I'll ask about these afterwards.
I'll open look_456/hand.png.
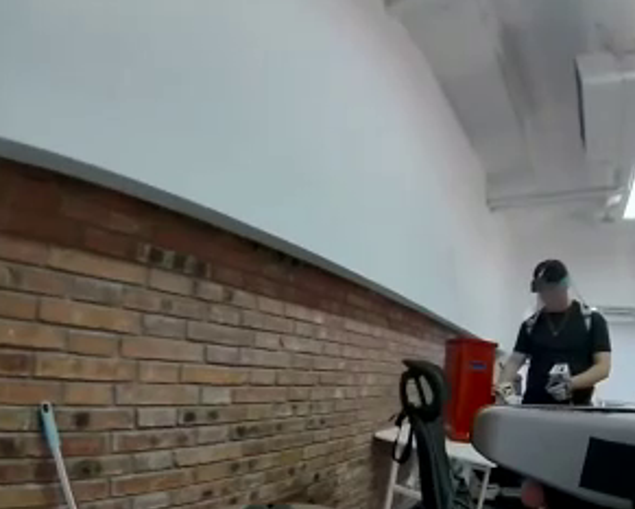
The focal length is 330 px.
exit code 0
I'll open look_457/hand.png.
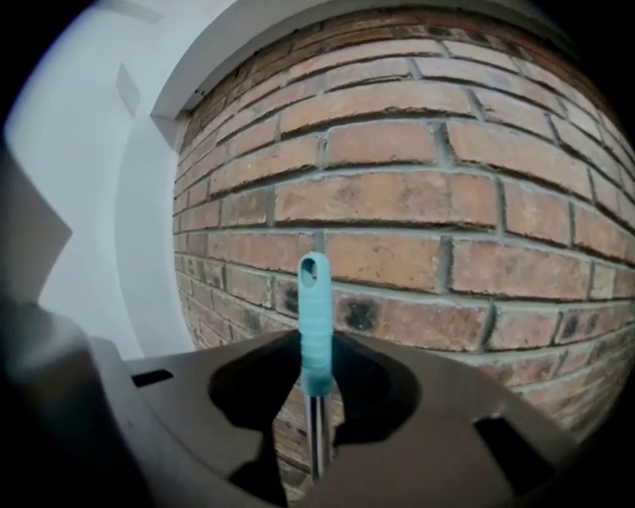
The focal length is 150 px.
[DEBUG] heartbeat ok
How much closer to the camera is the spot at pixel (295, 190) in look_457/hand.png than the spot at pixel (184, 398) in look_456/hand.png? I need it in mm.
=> 593 millimetres.
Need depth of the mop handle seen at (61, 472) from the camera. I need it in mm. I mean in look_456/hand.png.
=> Roughly 442 millimetres.
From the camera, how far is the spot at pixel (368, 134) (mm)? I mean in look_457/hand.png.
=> Roughly 121 millimetres.
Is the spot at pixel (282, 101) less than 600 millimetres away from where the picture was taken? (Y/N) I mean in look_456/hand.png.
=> N.
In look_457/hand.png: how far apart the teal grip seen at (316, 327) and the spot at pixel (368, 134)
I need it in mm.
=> Roughly 179 millimetres.
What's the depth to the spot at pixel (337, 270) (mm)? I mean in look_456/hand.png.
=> Roughly 1171 millimetres.
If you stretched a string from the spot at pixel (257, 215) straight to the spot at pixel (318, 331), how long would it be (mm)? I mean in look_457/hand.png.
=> Roughly 164 millimetres.
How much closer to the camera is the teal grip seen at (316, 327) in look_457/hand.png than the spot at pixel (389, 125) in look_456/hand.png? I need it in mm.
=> 1446 millimetres.
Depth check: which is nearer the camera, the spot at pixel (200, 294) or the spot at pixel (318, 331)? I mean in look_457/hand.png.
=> The spot at pixel (318, 331).
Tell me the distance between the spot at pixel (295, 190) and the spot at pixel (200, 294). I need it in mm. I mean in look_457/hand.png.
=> Roughly 336 millimetres.
